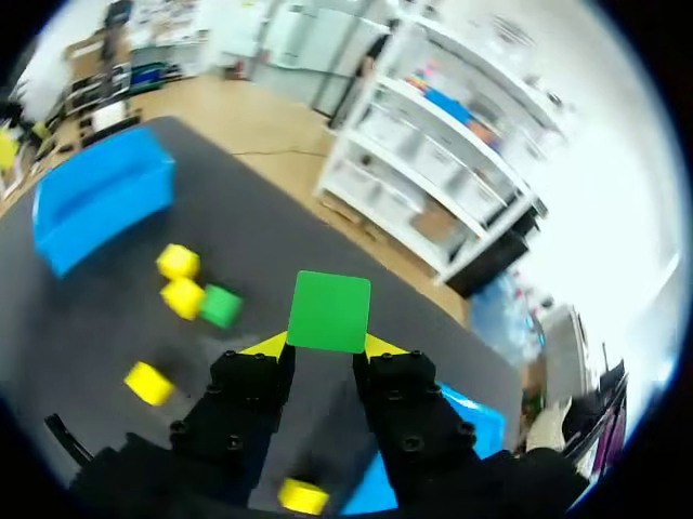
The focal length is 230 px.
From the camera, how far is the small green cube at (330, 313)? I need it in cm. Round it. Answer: 8 cm
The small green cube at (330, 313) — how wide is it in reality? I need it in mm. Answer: 30 mm
